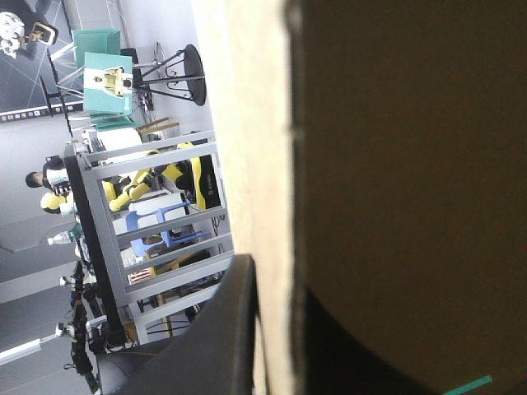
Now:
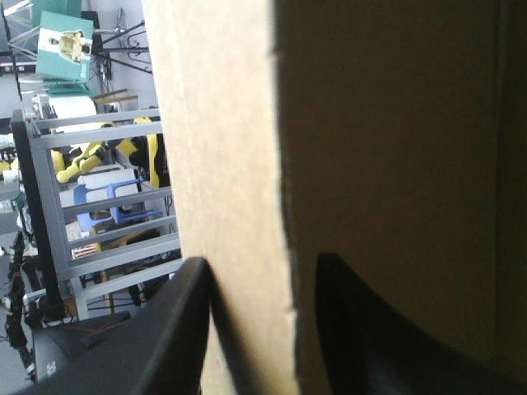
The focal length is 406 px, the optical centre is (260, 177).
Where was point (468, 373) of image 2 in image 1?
on the gripper
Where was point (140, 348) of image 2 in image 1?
on the gripper
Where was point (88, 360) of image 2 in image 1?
on the gripper
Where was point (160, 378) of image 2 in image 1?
on the gripper
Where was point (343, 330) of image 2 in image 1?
on the gripper
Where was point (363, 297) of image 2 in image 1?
on the gripper
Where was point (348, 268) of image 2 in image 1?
on the gripper
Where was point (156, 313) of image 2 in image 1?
on the gripper
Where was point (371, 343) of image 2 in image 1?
on the gripper
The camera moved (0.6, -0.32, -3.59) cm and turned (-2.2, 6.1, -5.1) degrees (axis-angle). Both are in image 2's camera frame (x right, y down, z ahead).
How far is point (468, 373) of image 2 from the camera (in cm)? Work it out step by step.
Match in image 1: it moves with the camera, so can't triangulate
Depth by eye ≈ 6.3 cm
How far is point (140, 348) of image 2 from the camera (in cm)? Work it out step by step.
Match in image 1: it moves with the camera, so can't triangulate
Depth by eye ≈ 7.2 cm
